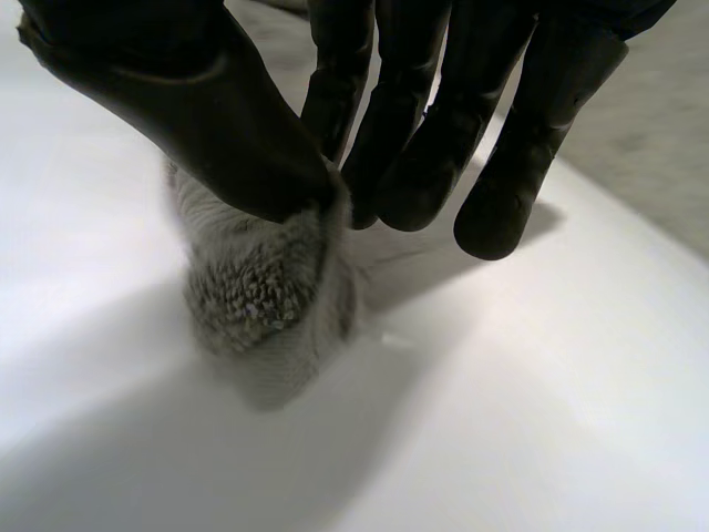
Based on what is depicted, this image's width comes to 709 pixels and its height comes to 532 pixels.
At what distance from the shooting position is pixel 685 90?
558mm

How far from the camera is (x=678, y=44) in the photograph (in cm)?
55.2

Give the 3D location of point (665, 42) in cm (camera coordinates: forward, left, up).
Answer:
(55.9, -40.7, 28.4)

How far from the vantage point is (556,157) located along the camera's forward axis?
645mm

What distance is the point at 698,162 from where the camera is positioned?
56.7 centimetres

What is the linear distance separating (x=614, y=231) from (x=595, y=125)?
192 mm

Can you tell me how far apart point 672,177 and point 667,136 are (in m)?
0.056

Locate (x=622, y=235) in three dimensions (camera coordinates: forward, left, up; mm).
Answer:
(525, -329, 33)

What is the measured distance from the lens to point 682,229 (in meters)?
0.595

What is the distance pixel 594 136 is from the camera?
63.1 cm

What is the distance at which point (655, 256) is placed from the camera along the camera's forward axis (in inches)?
20.55

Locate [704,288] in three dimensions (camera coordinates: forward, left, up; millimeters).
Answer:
(510, -417, -31)

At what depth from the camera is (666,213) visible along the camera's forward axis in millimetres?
602

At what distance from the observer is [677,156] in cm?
58.0
